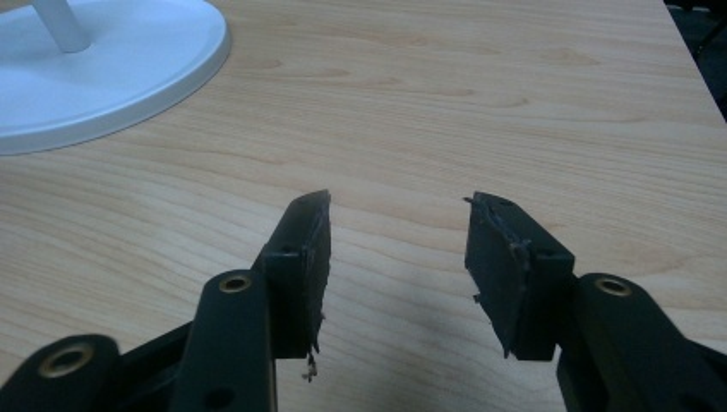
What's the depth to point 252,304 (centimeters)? Estimated at 6.5 cm.
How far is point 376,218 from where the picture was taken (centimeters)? Looks like 17.1 cm.
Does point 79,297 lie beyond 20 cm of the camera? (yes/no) no
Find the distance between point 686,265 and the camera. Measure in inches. I'd say 6.0 in.
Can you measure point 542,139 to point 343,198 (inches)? About 4.6 in, straight-line.
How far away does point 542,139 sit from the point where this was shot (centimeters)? About 20.5 cm.
